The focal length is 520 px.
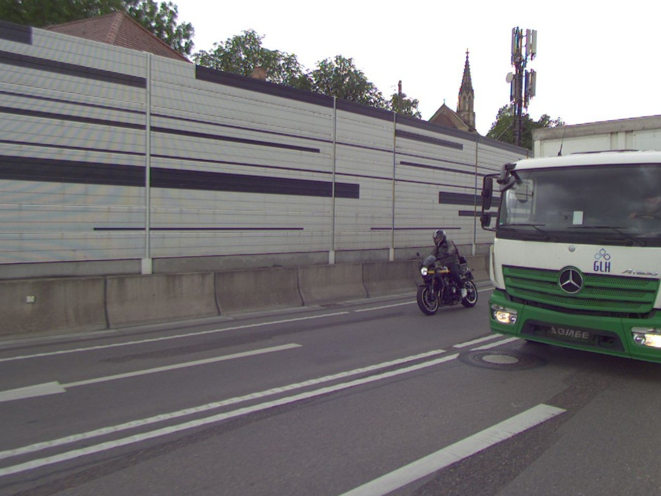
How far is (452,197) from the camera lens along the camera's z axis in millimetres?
17915

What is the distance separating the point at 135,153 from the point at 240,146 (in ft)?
7.85

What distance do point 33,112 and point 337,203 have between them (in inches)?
284

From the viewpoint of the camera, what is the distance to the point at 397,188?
15.7m

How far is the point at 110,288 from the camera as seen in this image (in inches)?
356

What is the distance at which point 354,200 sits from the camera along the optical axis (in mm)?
14450

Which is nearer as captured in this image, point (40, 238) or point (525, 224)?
point (525, 224)

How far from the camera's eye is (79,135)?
32.2 ft

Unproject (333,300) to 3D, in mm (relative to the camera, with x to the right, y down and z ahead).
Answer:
(80, 1151, 11983)

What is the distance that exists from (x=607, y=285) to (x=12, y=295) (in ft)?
27.3

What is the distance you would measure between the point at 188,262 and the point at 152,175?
193 centimetres

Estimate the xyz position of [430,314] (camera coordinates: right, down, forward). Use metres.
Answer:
(1.95, 1.24, 9.97)

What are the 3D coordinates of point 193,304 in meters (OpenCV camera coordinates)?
(-2.56, 1.01, 9.90)

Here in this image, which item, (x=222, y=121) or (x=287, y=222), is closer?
(x=222, y=121)

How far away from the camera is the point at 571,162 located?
6.08 meters

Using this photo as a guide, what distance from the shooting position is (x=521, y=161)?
259 inches

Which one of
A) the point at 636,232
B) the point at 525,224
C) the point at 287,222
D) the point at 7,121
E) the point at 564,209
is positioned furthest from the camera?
the point at 287,222

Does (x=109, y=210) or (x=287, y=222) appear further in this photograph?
(x=287, y=222)

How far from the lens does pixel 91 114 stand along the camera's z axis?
9.94 metres

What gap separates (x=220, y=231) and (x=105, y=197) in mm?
2532

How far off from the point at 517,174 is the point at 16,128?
8.37 metres

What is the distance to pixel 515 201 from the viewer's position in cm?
684

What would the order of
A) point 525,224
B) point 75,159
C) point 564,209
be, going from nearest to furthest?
point 525,224, point 564,209, point 75,159
